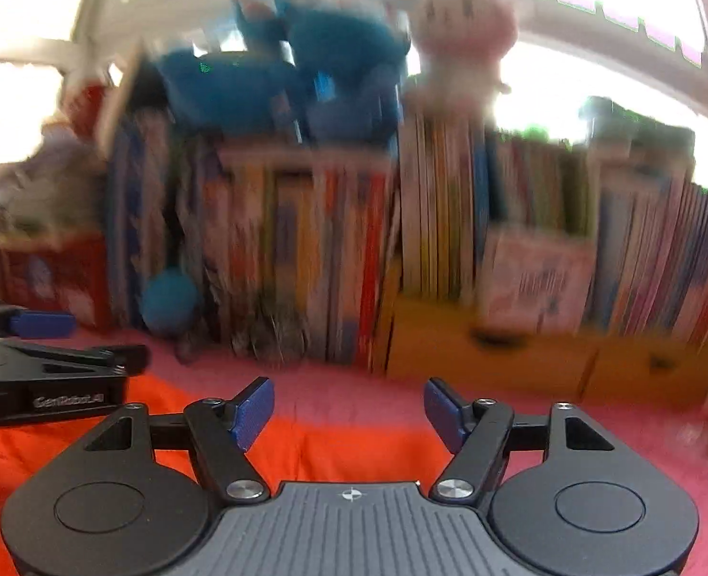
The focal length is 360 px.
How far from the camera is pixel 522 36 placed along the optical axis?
377 millimetres

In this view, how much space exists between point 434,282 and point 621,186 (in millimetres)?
256

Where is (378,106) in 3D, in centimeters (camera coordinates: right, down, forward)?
(2.7, -20.2, 36.1)

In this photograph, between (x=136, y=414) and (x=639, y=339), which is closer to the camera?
(x=136, y=414)

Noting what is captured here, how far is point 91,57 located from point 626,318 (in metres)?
1.09

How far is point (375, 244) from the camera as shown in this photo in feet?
1.16

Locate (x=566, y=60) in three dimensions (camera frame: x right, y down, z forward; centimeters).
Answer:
(31.2, -34.0, 37.8)

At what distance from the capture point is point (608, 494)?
0.145 ft

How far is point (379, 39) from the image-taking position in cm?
31.4

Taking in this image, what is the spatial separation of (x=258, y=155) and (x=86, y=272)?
28.3 cm

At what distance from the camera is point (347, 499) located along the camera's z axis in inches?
2.08

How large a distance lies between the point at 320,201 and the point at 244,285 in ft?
0.44

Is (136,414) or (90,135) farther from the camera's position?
(90,135)

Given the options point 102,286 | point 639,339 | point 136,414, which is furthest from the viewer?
point 102,286

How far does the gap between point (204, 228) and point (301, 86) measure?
202 millimetres

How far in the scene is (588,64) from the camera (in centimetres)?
37.1

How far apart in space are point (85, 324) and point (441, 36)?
0.61 m

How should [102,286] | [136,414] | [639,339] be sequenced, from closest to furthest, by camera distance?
[136,414]
[639,339]
[102,286]

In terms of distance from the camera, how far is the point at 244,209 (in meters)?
0.39

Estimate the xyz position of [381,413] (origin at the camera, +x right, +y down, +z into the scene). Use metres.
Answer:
(0.026, 0.120, 0.327)

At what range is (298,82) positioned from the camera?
35.7 centimetres

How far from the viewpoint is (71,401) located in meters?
0.12
